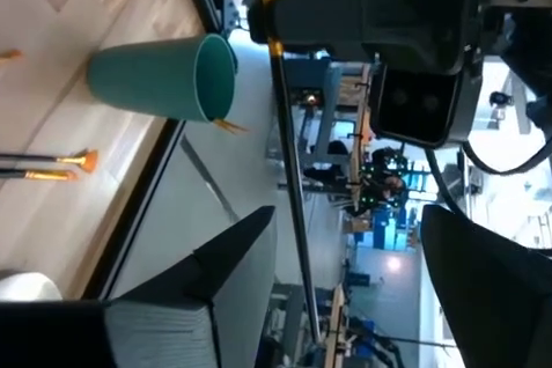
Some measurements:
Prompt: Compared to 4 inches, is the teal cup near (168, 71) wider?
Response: no

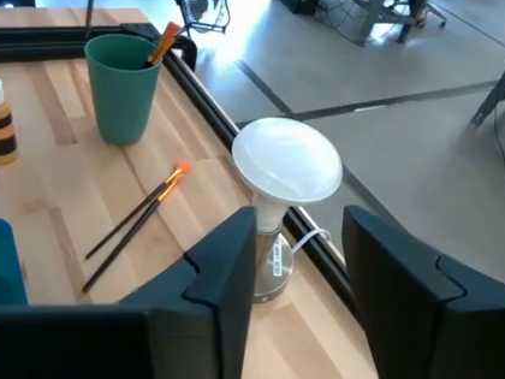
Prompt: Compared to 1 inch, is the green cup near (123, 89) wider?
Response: yes

